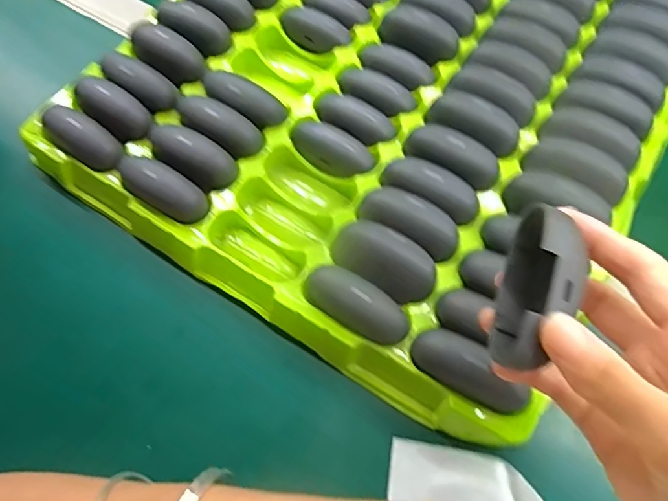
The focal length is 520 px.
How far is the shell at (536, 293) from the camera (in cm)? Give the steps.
Endpoints: (561, 210), (516, 369)
Actual size ≈ 6.8 cm
Size in pixels = √((561 - 516)² + (369 - 210)²) = 165 px
Depth = focal length · actual size / size in pixels = 520 · 6.8 / 165 = 21.4 cm
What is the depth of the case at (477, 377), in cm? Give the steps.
Endpoints: (415, 339), (528, 402)
Actual size ≈ 7.2 cm
Size in pixels = √((528 - 415)² + (402 - 339)²) = 129 px
Depth = focal length · actual size / size in pixels = 520 · 7.2 / 129 = 29.0 cm
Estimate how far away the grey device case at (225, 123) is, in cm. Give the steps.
Endpoints: (181, 98), (259, 150)
Actual size ≈ 6.6 cm
Size in pixels = √((259 - 181)² + (150 - 98)²) = 94 px
Depth = focal length · actual size / size in pixels = 520 · 6.6 / 94 = 36.5 cm
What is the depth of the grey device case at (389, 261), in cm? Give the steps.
Endpoints: (339, 231), (432, 290)
Actual size ≈ 6.7 cm
Size in pixels = √((432 - 339)² + (290 - 231)²) = 110 px
Depth = focal length · actual size / size in pixels = 520 · 6.7 / 110 = 31.7 cm
